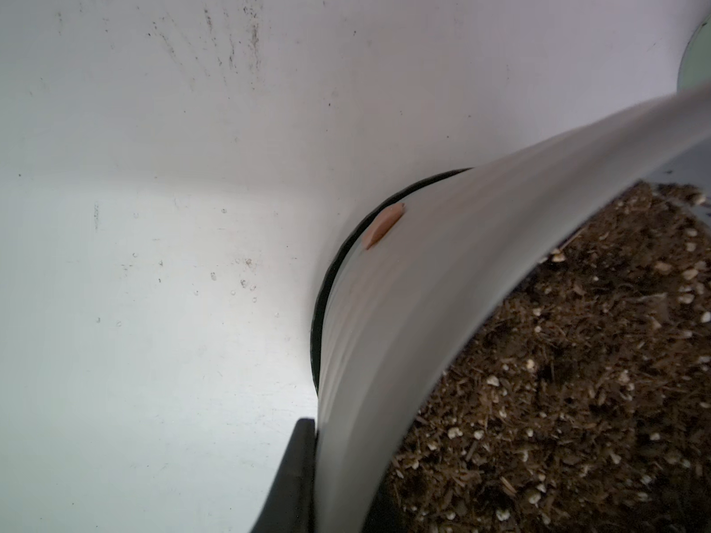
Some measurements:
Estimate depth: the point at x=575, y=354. 5.2 inches
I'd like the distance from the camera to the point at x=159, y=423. 8.6 inches
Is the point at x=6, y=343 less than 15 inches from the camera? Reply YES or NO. YES
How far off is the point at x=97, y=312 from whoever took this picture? 7.9 inches
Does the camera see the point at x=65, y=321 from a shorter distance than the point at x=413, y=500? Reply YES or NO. NO
